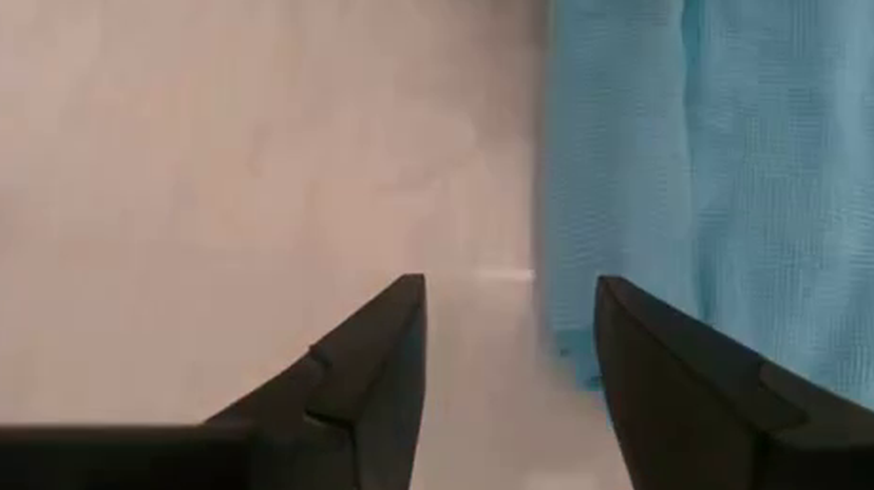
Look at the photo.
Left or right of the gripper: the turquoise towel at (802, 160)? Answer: right
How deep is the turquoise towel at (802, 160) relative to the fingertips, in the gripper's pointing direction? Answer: 0.086 m
